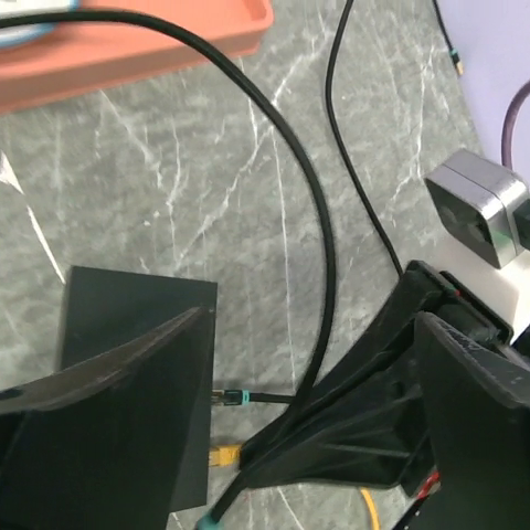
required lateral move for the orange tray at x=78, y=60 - Left.
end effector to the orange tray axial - 20.1 cm.
